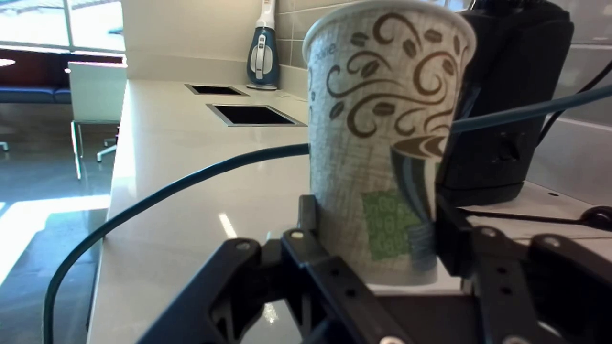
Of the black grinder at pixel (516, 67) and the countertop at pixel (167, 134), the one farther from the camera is the countertop.
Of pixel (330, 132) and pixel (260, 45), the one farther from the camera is pixel (260, 45).
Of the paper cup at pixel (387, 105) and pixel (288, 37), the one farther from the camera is pixel (288, 37).
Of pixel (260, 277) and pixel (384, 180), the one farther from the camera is pixel (384, 180).
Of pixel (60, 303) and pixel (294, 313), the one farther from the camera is pixel (60, 303).
